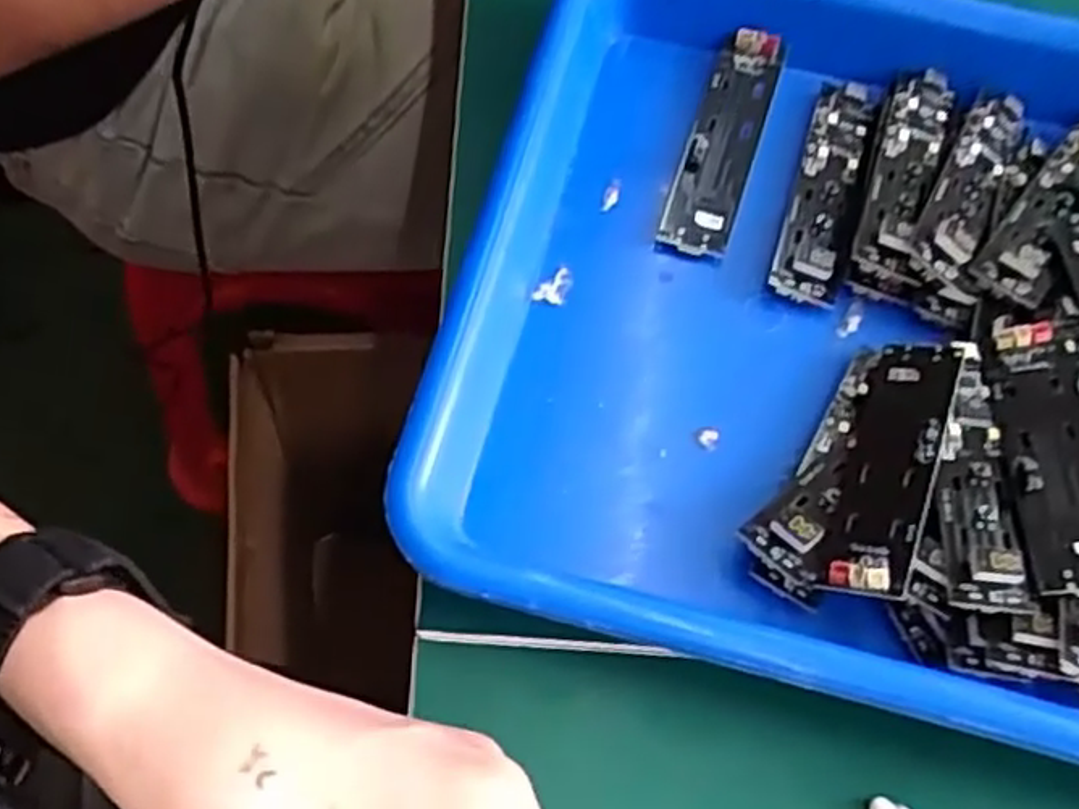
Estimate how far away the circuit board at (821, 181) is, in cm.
35.6
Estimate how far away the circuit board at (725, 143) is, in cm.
36.4
